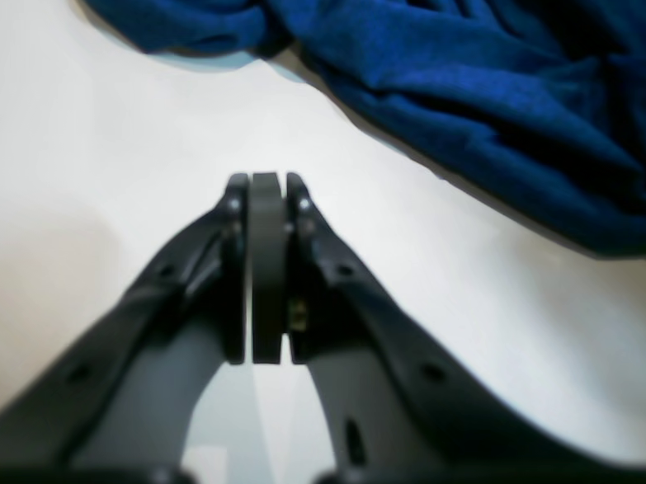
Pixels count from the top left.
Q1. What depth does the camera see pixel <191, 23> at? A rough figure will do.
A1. 0.18 m, roughly.

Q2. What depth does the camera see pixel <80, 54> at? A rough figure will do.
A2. 0.19 m, roughly.

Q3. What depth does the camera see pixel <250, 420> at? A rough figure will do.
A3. 0.16 m, roughly.

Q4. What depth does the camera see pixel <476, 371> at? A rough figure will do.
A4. 0.18 m, roughly.

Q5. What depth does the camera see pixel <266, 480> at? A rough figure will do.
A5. 0.16 m, roughly.

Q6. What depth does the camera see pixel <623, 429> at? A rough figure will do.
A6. 0.19 m, roughly.

